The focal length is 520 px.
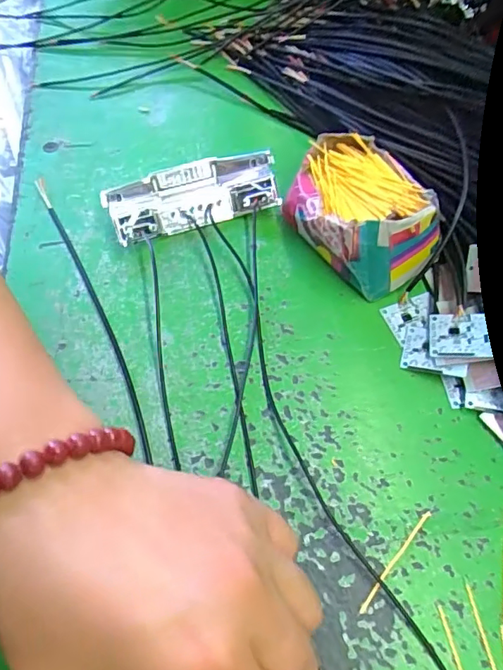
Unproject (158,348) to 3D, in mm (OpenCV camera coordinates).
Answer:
(-48, 7, 273)

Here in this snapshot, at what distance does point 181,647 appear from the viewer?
13.9 cm

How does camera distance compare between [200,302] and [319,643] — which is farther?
[200,302]

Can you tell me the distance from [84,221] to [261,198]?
10.6 centimetres

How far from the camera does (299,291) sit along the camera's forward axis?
0.293 meters

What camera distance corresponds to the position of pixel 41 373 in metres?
0.193

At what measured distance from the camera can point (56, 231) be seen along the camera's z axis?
305mm

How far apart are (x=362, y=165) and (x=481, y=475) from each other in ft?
0.584

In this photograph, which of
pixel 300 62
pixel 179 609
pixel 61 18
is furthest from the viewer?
pixel 61 18

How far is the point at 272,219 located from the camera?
0.309 meters

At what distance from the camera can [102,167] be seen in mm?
333

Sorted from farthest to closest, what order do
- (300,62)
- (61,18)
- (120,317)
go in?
(61,18)
(300,62)
(120,317)

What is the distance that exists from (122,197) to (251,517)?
7.80 inches

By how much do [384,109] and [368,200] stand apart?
74 mm

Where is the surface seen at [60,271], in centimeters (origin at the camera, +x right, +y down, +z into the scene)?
(-10.7, -3.6, 29.4)

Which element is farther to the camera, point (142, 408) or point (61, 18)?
point (61, 18)

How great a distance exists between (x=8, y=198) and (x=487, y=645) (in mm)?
349

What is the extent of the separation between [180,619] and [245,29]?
1.259ft

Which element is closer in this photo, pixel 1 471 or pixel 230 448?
pixel 1 471

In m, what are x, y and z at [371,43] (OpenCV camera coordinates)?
(0.078, -0.190, 0.340)

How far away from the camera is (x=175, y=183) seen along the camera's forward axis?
1.024 feet

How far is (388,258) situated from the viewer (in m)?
0.270

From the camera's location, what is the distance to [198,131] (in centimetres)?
34.5
